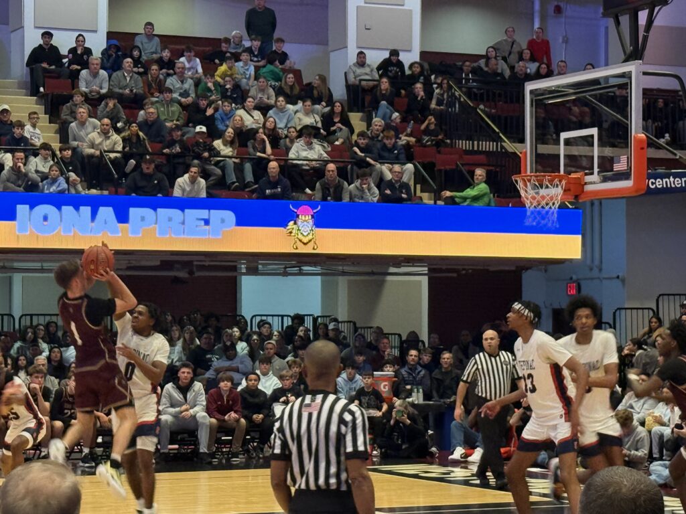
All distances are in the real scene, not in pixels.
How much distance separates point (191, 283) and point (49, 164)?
808cm

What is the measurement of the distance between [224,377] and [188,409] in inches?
26.9

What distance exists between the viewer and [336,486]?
5.72m

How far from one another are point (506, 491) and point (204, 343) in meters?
7.03

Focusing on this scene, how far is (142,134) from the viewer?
19.8 m

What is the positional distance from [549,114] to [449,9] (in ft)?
52.4

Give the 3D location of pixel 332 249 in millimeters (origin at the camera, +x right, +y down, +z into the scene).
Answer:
(-166, -113, 18781)

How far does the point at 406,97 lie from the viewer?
76.7 ft

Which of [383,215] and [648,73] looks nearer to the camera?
[648,73]

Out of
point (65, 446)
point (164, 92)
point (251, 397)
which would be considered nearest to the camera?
point (65, 446)

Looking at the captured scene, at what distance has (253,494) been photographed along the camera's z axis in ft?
42.7

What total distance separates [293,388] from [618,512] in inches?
562

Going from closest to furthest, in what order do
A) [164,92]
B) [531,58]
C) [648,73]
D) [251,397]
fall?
[648,73], [251,397], [164,92], [531,58]

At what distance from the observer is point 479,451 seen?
16438mm

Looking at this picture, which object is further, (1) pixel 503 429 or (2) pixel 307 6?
(2) pixel 307 6

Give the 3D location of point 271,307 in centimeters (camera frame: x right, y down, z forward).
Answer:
(-160, 113, 2628)

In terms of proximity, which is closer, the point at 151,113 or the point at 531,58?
the point at 151,113

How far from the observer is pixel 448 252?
19500mm

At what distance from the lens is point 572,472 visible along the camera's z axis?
9.08 m

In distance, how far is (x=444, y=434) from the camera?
1828 centimetres

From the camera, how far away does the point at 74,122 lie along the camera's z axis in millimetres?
19719

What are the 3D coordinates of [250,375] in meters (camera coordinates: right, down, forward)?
(-1.37, 1.76, 17.42)

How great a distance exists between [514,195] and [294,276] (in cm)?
707
